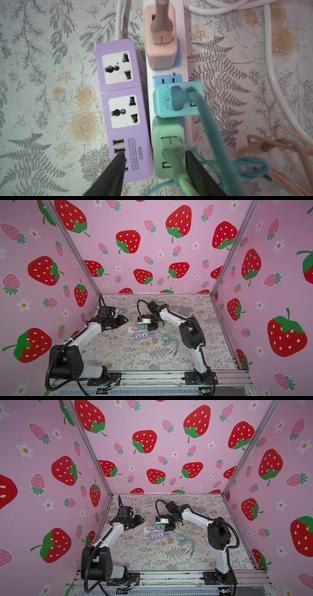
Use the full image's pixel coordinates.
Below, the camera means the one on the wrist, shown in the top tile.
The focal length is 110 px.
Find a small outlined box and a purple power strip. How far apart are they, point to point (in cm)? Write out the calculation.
Small outlined box: at (135, 153), depth ≈ 13.1 cm
Purple power strip: at (121, 108), depth ≈ 13.2 cm
Gap across the image ≈ 5.3 cm
Depth gap = 13.2 − 13.1 = 0.1 cm
Total distance = √(gap across the image² + depth gap²) = √(5.3² + 0.1²) = 5.3 cm
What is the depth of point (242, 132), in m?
0.164
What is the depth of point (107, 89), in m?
0.132
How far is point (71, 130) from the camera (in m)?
0.160
